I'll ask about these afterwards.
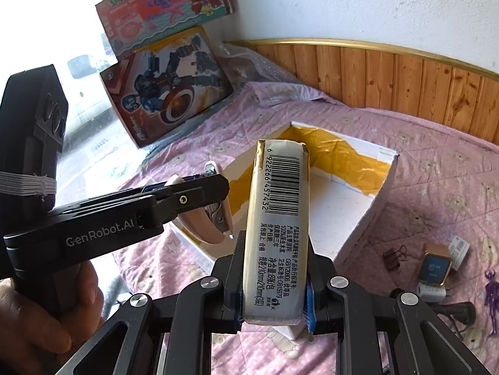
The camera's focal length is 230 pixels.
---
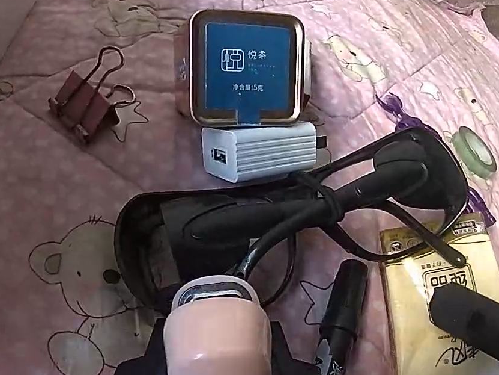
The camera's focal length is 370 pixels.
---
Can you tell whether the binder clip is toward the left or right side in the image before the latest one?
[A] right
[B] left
[A]
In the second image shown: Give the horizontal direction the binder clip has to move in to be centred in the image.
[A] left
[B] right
[B]
